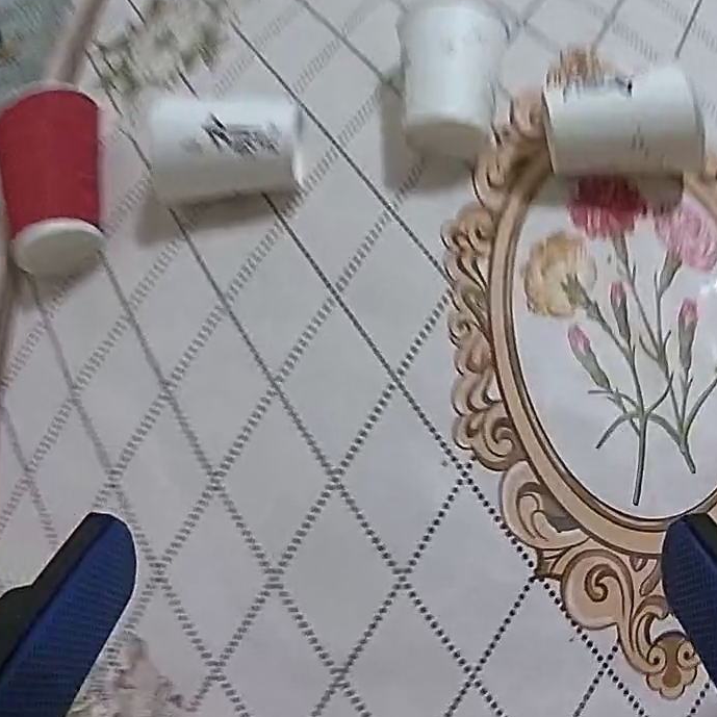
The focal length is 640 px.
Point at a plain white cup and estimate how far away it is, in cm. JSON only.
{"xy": [449, 78], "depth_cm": 35.6}
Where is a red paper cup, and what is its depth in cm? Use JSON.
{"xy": [48, 179], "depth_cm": 36.3}
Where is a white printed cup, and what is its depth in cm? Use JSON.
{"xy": [225, 148], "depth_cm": 35.9}
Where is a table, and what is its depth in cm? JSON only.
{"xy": [287, 458], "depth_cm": 34.5}
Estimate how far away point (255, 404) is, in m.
0.358
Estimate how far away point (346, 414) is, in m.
0.350
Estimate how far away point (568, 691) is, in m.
0.281
